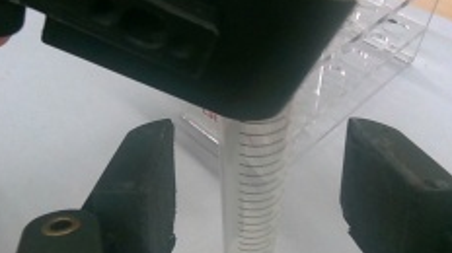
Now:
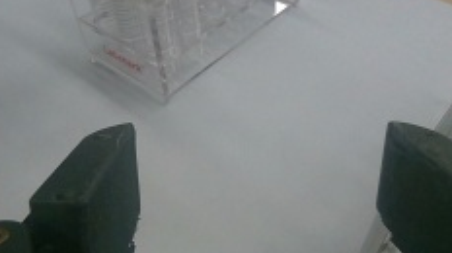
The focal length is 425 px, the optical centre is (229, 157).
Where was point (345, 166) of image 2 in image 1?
out of view
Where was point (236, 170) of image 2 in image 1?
out of view
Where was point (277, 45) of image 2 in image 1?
[395, 115]
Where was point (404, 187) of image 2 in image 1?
on the gripper
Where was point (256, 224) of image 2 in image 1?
out of view
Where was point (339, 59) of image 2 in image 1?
out of view
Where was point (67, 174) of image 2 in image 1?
on the gripper
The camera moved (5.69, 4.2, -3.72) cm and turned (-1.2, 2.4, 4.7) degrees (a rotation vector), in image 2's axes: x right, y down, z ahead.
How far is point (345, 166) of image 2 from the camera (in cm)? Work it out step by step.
Match in image 1: out of view, so can't triangulate
Depth by eye ≈ 24.0 cm
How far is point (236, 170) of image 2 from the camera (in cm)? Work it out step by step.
Match in image 1: out of view, so can't triangulate
Depth by eye ≈ 24.0 cm
